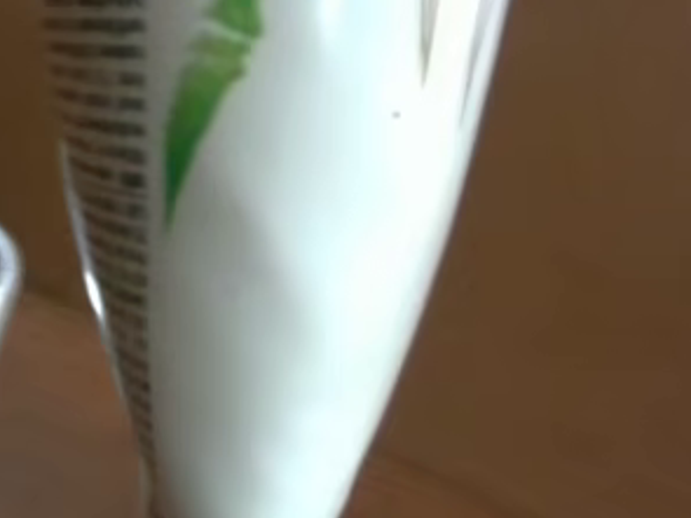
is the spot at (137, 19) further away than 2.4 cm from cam Yes.
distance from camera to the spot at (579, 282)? Approx. 41.6 cm.
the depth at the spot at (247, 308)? Approx. 6.4 cm.
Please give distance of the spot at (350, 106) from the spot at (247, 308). Approx. 1.9 cm.
